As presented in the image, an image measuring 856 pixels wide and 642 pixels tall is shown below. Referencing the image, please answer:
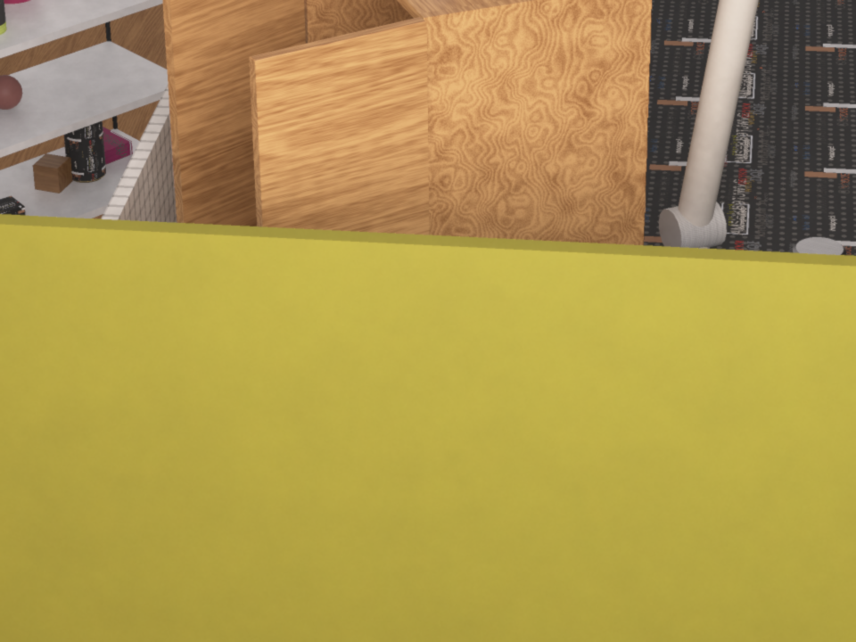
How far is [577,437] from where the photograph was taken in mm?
2558

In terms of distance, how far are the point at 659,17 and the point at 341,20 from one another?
112.1 centimetres

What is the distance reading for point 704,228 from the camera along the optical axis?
3.33m

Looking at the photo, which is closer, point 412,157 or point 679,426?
point 679,426

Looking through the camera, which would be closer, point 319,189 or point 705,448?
point 705,448

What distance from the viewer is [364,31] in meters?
2.79

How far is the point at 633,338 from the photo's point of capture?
2.50 meters

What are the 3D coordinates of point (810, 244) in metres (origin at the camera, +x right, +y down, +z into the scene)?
(0.472, -0.094, 3.329)

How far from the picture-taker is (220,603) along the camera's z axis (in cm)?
270.7

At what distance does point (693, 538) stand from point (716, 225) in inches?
31.79

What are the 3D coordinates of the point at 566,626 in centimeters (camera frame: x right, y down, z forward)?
(13.7, 30.2, 266.9)

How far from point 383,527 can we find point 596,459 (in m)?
0.23

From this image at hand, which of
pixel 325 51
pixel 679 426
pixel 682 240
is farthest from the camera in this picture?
pixel 682 240

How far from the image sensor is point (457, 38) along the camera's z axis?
284.2 cm

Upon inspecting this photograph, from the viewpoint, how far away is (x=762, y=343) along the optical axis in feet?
8.15

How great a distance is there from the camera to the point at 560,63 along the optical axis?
2.90 metres

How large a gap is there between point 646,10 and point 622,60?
61mm

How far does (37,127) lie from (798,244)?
1.52 metres

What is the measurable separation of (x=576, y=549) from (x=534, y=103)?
21.35 inches

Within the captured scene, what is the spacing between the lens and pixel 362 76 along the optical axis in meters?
2.80

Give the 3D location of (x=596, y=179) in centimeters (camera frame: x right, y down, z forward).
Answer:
(18.6, -15.7, 298.8)

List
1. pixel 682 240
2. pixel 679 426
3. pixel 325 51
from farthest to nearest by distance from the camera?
pixel 682 240, pixel 325 51, pixel 679 426
